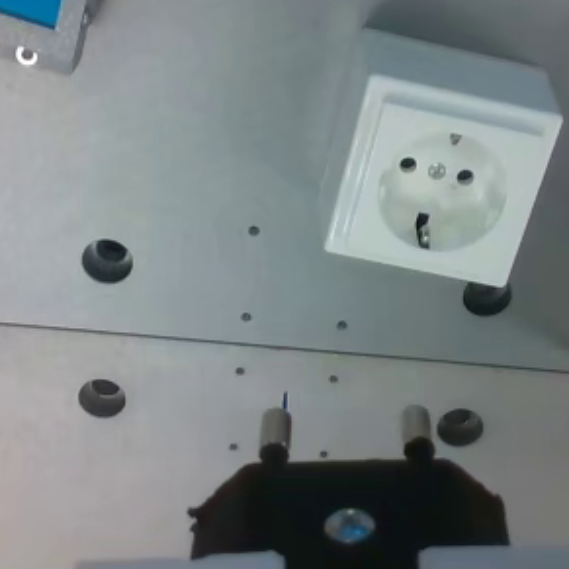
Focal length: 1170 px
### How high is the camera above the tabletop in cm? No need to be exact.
38 centimeters.

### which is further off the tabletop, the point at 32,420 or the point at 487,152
The point at 487,152.

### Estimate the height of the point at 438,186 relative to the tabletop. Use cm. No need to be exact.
3 centimeters.

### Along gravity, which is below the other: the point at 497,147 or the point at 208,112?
The point at 208,112.

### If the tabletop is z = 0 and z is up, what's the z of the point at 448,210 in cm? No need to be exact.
3 centimeters.

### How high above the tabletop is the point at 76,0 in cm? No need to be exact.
4 centimeters.

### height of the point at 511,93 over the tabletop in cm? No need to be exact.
3 centimeters.

